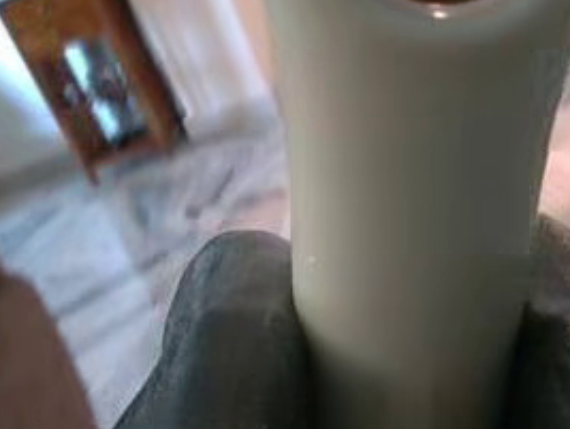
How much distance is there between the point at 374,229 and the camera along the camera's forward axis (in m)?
0.07

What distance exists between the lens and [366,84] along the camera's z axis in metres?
0.06

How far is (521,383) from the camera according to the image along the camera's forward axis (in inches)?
2.90

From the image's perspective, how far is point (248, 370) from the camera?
68 millimetres

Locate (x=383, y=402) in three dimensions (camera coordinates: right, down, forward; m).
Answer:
(0.009, 0.016, 0.075)

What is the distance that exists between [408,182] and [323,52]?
0.01m

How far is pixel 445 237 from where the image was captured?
2.59 inches

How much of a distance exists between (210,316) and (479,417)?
2.6cm

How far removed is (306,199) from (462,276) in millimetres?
14

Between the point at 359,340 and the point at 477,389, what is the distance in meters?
0.01

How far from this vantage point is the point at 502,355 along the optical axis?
74 mm

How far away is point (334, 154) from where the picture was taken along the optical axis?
0.07 meters

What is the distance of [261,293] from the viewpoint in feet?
0.25

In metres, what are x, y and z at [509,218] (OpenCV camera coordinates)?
(0.017, 0.000, 0.067)

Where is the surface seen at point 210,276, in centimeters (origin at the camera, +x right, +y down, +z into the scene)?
(-0.7, 0.6, 8.1)

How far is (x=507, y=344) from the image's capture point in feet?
0.24
